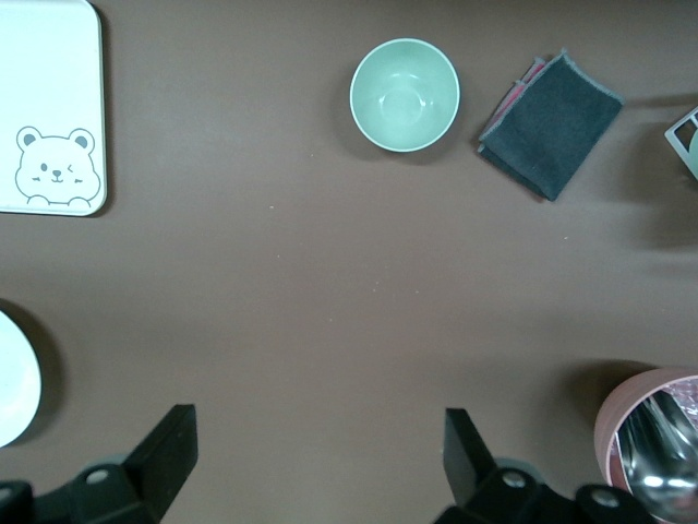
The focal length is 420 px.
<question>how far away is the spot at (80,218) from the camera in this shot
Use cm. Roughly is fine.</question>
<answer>Roughly 56 centimetres.</answer>
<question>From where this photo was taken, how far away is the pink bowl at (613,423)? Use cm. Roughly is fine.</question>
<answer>Approximately 46 centimetres.</answer>
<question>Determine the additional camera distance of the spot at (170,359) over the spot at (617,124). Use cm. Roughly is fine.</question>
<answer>Something like 8 centimetres.</answer>
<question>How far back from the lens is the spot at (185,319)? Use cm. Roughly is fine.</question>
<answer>57 centimetres.</answer>
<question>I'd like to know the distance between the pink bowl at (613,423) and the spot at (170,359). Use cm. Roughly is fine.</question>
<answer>Best guess: 55 centimetres.</answer>
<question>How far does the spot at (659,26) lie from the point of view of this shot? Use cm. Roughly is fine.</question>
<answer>48 centimetres, roughly.</answer>
